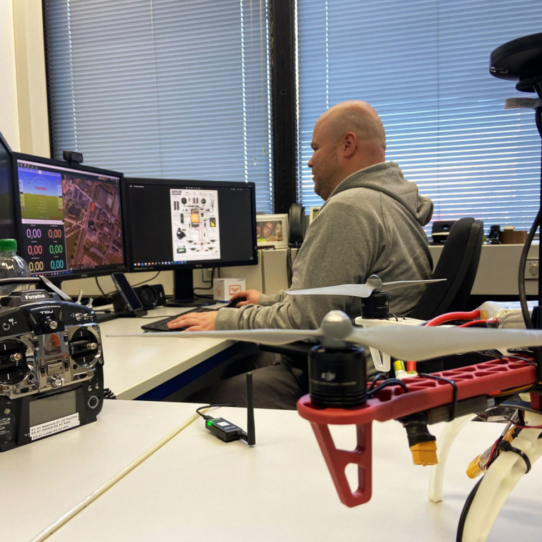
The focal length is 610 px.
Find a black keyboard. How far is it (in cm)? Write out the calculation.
Location: (168, 318)
Opposite edges: (142, 329), (217, 308)
Size in pixels = sqrt((217 - 142)^2 + (329 - 308)^2) = 78 px
Real size: about 25.5 cm
Depth = focal length * real size / size in pixels = 610 * 25.5 / 78 = 199.4 cm
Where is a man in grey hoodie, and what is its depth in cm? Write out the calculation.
Location: (338, 244)
Opposite edges: (238, 402), (383, 129)
Size in pixels = sqrt((383 - 238)^2 + (402 - 129)^2) = 309 px
Real size: about 97.8 cm
Depth = focal length * real size / size in pixels = 610 * 97.8 / 309 = 193.1 cm
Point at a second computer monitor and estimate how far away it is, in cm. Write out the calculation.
Location: (188, 228)
Opposite edges: (127, 229), (255, 226)
Size in pixels = sqrt((255 - 127)^2 + (229 - 226)^2) = 128 px
Real size: about 53.6 cm
Depth = focal length * real size / size in pixels = 610 * 53.6 / 128 = 255.4 cm
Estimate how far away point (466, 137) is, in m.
2.804
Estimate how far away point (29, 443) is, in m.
1.083
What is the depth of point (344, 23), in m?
2.930
